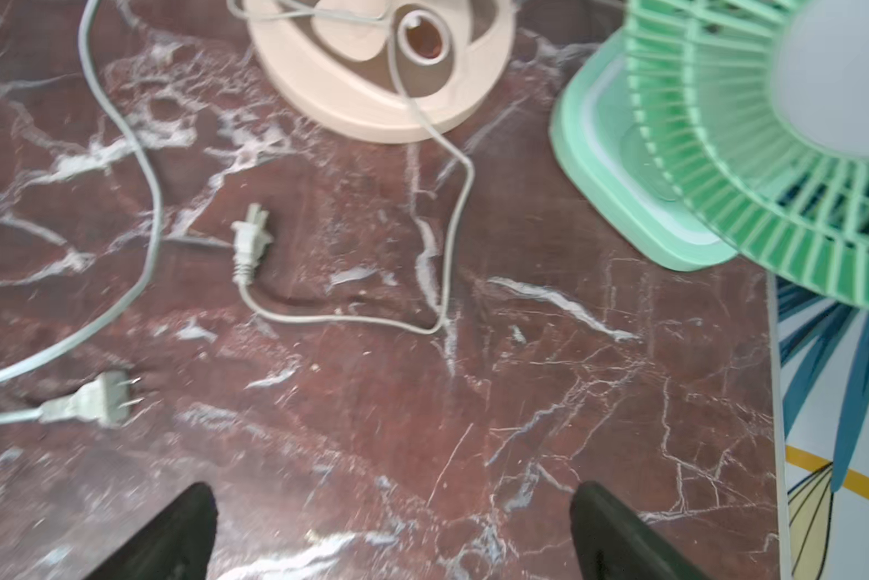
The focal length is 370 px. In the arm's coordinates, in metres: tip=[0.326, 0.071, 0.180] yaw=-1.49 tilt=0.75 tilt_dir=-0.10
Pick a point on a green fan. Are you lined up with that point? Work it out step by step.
Green fan: pixel (778, 59)
Where the gripper would land, going straight down: (355, 438)
Gap right in the image ≈ 0.147 m
Gap up in the image ≈ 0.142 m
Image right, in the arm's axes = (cos(yaw), sin(yaw)) = (cos(-1.49), sin(-1.49)) = (0.081, -0.997)
Image up, in the arm's axes = (-sin(yaw), cos(yaw)) = (0.997, 0.081)
Move = gap right × image right + gap up × image up = 0.147 × (0.081, -0.997) + 0.142 × (0.997, 0.081) = (0.153, -0.135) m
New position = tip + move = (0.326, 0.071) + (0.153, -0.135) = (0.479, -0.064) m
Distance to move = √(0.153² + (-0.135)²) = 0.204 m
Lined up (within 0.02 m)? 0.204 ≥ 0.02, so no
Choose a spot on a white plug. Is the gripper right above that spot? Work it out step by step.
White plug: pixel (253, 238)
Where the gripper would land, going straight down: (355, 438)
Gap right in the image ≈ -0.074 m
Gap up in the image ≈ 0.120 m
Image right, in the arm's axes = (cos(yaw), sin(yaw)) = (cos(-1.49), sin(-1.49)) = (0.081, -0.997)
Image up, in the arm's axes = (-sin(yaw), cos(yaw)) = (0.997, 0.081)
Move = gap right × image right + gap up × image up = -0.074 × (0.081, -0.997) + 0.120 × (0.997, 0.081) = (0.114, 0.083) m
New position = tip + move = (0.326, 0.071) + (0.114, 0.083) = (0.440, 0.154) m
Distance to move = √(0.114² + 0.083²) = 0.141 m
Lined up (within 0.02 m)? 0.141 ≥ 0.02, so no
